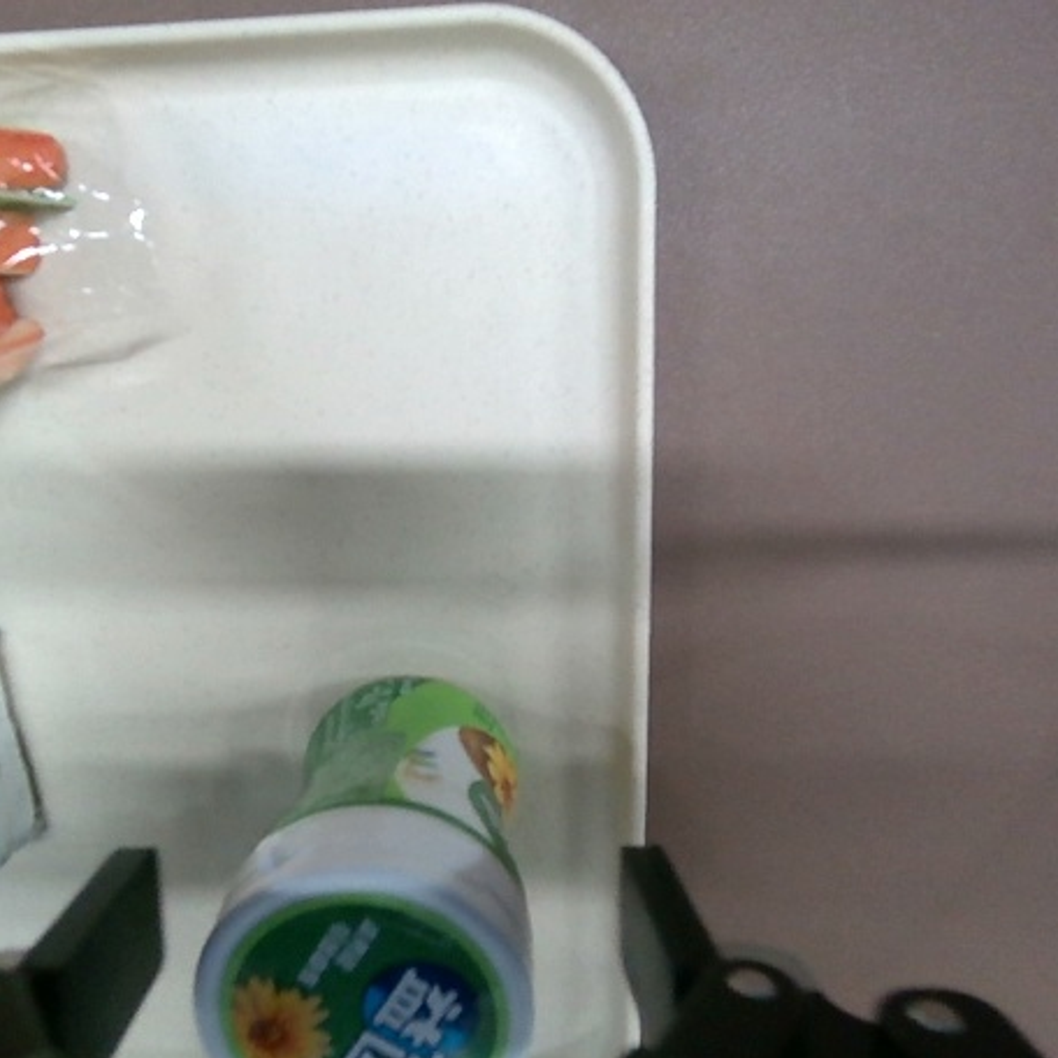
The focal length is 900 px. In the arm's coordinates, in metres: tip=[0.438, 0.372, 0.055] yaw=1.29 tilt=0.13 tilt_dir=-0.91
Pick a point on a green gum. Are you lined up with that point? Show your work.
Green gum: pixel (374, 931)
Spot straight below the gripper: (397, 865)
Offset right in the image: about 0.000 m
Offset up in the image: about 0.001 m
Image right, in the arm's axes = (cos(yaw), sin(yaw)) = (cos(1.29), sin(1.29)) = (0.277, 0.961)
Image up, in the arm's axes = (-sin(yaw), cos(yaw)) = (-0.961, 0.277)
Move = offset right * image right + offset up * image up = 0.000 * (0.277, 0.961) + 0.001 * (-0.961, 0.277) = (-0.001, 0.000) m
Goal = tip + move = (0.438, 0.372) + (-0.001, 0.000) = (0.437, 0.372) m
Distance to move = sqrt((-0.001)^2 + 0.000^2) = 0.001 m
Lined up (within 0.02 m)? 0.001 < 0.02, so yes
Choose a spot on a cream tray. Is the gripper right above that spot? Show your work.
Cream tray: pixel (400, 349)
Spot straight below the gripper: (397, 865)
Offset right in the image: about -0.005 m
Offset up in the image: about 0.087 m
Image right, in the arm's axes = (cos(yaw), sin(yaw)) = (cos(1.29), sin(1.29)) = (0.277, 0.961)
Image up, in the arm's axes = (-sin(yaw), cos(yaw)) = (-0.961, 0.277)
Move = offset right * image right + offset up * image up = -0.005 * (0.277, 0.961) + 0.087 * (-0.961, 0.277) = (-0.085, 0.019) m
Goal = tip + move = (0.438, 0.372) + (-0.085, 0.019) = (0.353, 0.391) m
Distance to move = sqrt((-0.085)^2 + 0.019^2) = 0.087 m
Lined up (within 0.02 m)? 0.087 >= 0.02, so no
